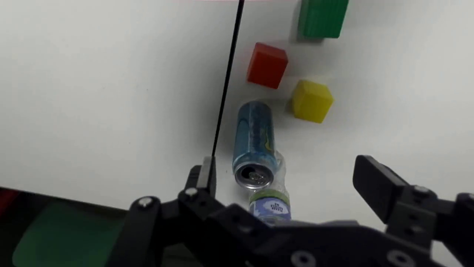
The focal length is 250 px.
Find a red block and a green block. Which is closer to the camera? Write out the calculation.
Red block: at (267, 66), depth ≈ 37.8 cm
Green block: at (323, 18), depth ≈ 33.6 cm
Depths: 33.6 < 37.8
Answer: green block
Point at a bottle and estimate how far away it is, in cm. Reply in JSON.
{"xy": [272, 208], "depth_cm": 39.9}
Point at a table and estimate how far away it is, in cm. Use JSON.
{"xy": [111, 111], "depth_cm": 50.9}
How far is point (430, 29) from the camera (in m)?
0.38
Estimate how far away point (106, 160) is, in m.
0.59
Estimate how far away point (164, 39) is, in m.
0.42
